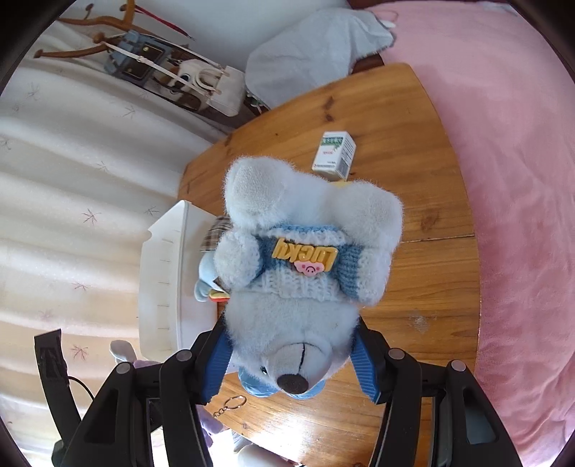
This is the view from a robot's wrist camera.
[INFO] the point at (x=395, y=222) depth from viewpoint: 8.2 cm
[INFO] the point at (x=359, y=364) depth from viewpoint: 8.6 cm
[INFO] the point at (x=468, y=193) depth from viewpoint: 17.5 cm
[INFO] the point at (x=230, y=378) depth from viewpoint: 33.3 cm
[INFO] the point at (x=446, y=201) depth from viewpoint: 19.1 cm
